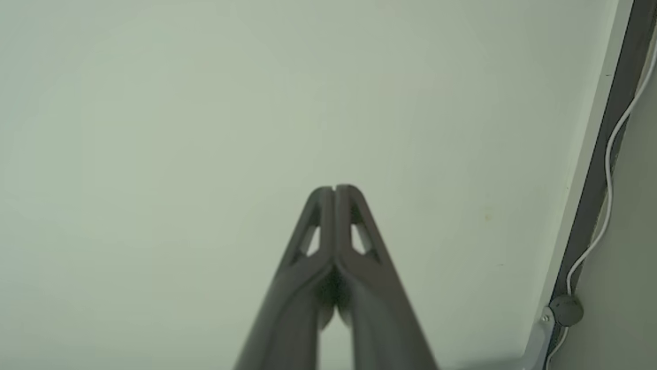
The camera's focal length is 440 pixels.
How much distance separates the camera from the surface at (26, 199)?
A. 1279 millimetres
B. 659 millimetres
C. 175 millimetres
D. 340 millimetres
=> B.
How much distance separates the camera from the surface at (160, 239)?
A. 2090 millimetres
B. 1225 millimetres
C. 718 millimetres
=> C.
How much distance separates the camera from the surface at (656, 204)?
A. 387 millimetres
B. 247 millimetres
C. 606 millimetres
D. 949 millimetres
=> C.
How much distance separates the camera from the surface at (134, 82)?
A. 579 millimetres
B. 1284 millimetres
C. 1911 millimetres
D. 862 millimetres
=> A.
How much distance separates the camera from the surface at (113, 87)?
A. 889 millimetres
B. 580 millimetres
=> B.
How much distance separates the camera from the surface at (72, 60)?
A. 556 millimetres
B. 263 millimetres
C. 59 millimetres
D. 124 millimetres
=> A.
